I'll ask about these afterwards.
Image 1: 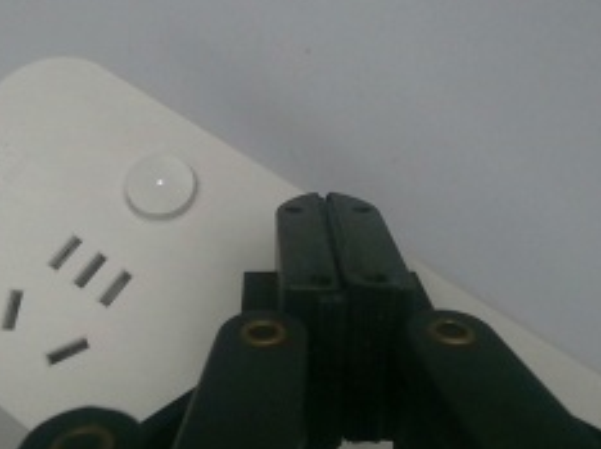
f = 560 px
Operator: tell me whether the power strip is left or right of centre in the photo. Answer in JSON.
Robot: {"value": "left"}
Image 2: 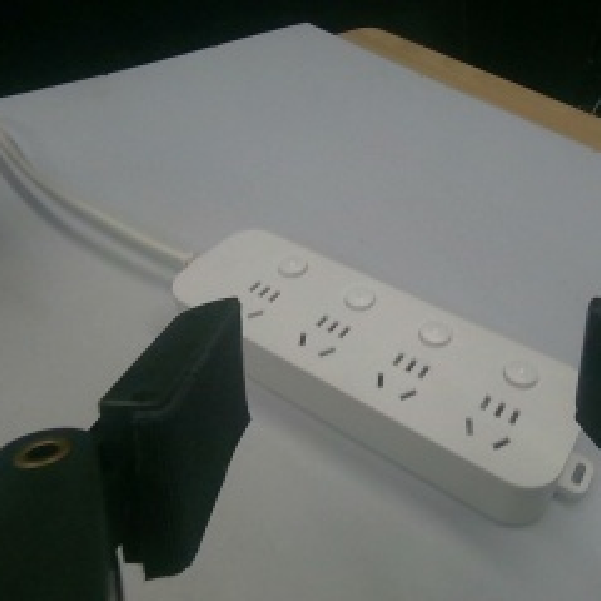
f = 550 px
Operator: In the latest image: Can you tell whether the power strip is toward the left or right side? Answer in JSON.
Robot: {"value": "right"}
